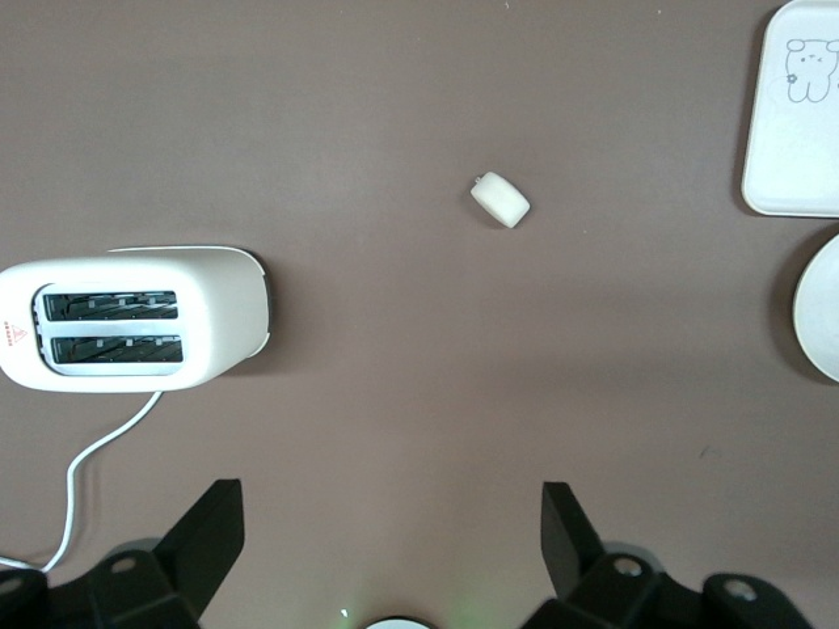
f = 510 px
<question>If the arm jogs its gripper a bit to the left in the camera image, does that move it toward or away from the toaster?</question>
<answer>toward</answer>
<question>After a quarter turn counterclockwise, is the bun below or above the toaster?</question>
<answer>above</answer>
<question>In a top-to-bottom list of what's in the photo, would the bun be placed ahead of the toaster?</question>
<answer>yes</answer>
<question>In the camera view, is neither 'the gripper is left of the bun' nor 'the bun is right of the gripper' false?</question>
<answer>yes</answer>
